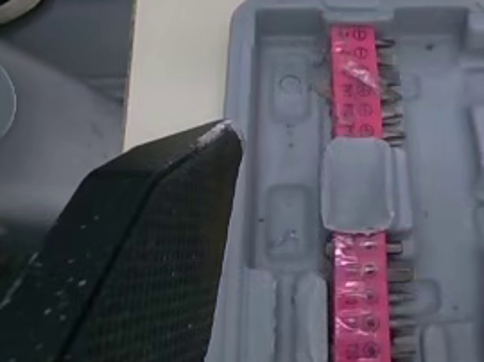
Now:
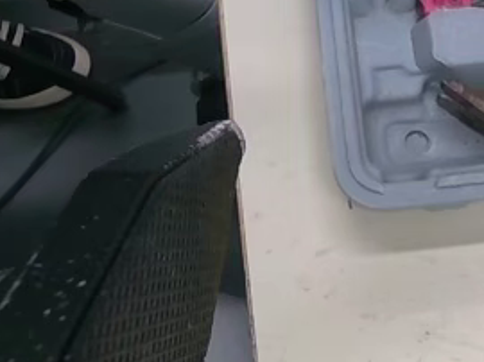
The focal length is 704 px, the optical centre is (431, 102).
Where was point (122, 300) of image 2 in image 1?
on the gripper
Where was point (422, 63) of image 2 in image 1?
out of view
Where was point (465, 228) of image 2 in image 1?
out of view
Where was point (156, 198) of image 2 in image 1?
on the gripper
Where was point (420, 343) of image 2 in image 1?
out of view
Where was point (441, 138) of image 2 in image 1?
out of view
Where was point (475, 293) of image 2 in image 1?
out of view
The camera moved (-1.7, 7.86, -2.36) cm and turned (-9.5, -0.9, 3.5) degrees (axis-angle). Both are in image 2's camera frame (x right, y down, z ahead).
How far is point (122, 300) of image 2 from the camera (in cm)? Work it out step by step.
Same point in image 1: it moves with the camera, so can't triangulate
Depth by eye ≈ 6.5 cm
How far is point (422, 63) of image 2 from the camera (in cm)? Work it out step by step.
Same point in image 1: out of view, so can't triangulate
Depth by eye ≈ 22.6 cm
